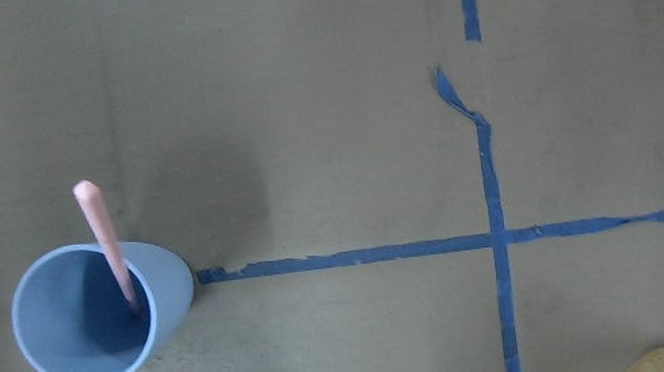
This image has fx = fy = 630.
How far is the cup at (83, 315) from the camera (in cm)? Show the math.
Actual size ≈ 9.4 cm
Opposite edges: (12, 315), (184, 315)
Size in pixels = 184 - 12 = 172 px
Distance from the camera = focal length * actual size / size in pixels = 630 * 9.4 / 172 = 34.4 cm
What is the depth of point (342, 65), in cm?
42.3
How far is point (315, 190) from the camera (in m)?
0.43
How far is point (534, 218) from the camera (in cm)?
42.3
